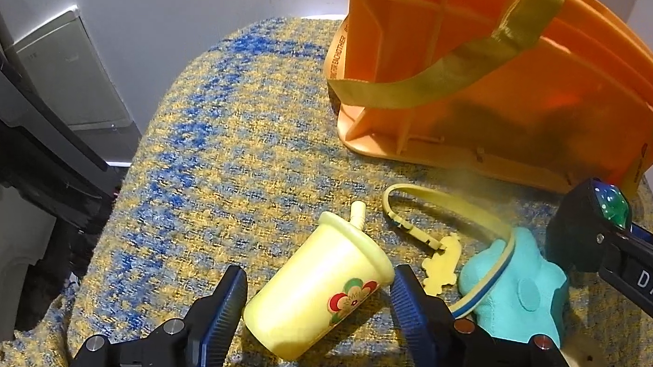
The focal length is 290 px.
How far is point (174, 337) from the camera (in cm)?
6.7
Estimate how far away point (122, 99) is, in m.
0.47
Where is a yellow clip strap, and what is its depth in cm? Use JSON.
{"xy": [522, 25], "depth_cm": 8.2}
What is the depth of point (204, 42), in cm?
36.6
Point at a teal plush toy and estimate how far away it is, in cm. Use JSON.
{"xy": [525, 304], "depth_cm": 11.3}
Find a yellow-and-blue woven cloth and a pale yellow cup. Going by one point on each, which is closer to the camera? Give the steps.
Yellow-and-blue woven cloth: pixel (241, 160), depth: about 18.4 cm
Pale yellow cup: pixel (338, 265), depth: about 10.3 cm
Depths: 10.3 < 18.4
Closer: pale yellow cup
